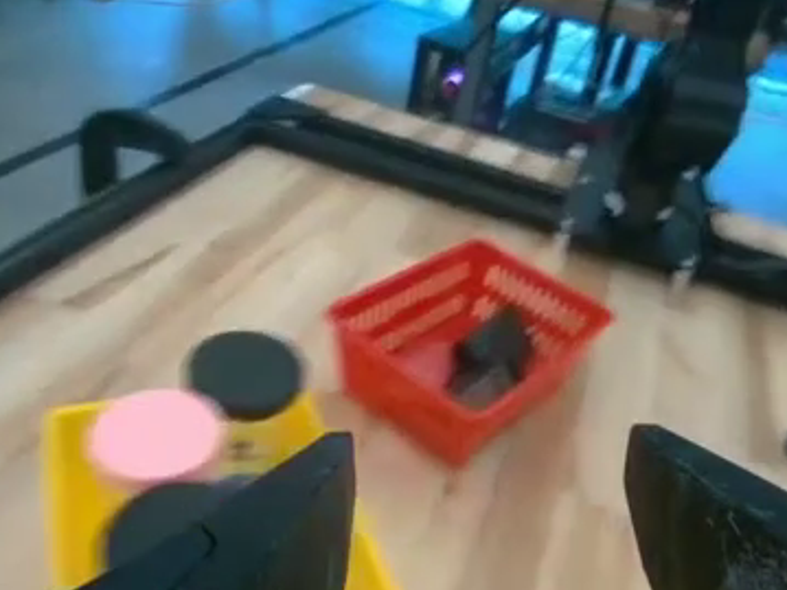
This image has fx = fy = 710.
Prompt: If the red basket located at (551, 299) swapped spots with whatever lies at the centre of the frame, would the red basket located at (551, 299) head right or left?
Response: Left

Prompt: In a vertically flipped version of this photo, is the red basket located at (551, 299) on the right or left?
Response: Right

